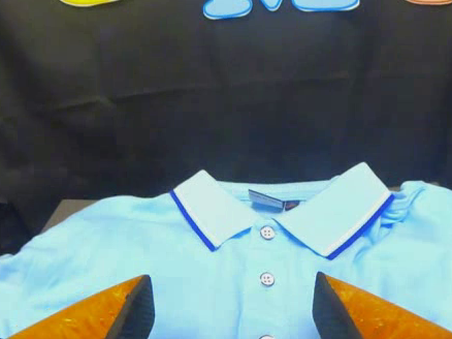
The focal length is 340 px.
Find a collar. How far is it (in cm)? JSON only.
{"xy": [344, 202], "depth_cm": 23.3}
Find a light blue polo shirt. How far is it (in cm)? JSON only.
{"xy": [220, 241], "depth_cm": 22.9}
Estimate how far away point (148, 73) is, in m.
0.795
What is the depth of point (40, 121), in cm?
80.7
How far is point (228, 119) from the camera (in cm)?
84.6
